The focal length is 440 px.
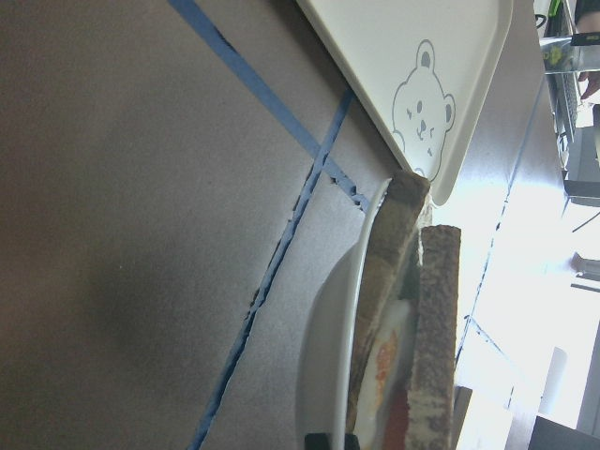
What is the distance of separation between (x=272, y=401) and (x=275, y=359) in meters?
0.028

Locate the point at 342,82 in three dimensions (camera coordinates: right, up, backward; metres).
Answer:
(0.027, 0.093, -0.278)

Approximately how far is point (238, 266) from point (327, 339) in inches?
3.46

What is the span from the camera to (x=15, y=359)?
0.516ft

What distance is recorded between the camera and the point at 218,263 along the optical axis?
0.223 metres

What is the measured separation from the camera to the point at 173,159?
0.194 meters

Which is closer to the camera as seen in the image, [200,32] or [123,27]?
[123,27]

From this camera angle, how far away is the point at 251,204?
234 mm

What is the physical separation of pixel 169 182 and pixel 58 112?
0.052 metres

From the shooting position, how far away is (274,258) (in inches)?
10.01

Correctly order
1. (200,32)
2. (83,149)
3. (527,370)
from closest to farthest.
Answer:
(83,149) → (200,32) → (527,370)

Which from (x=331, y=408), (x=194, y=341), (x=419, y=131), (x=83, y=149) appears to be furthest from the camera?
(x=419, y=131)

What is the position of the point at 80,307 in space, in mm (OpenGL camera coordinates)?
(-87, -32, -173)

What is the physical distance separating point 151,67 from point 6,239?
0.282 feet

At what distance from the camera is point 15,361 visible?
0.516ft

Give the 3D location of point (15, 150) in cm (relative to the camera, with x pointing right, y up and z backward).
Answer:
(-9.7, 2.6, -14.7)

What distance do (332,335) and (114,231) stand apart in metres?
0.097

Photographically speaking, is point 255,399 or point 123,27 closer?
point 123,27

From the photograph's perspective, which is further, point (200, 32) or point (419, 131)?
point (419, 131)

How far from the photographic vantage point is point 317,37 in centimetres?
25.2

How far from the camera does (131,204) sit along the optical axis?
18.2cm

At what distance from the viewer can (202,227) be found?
0.212 m

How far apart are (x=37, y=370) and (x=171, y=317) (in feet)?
0.190
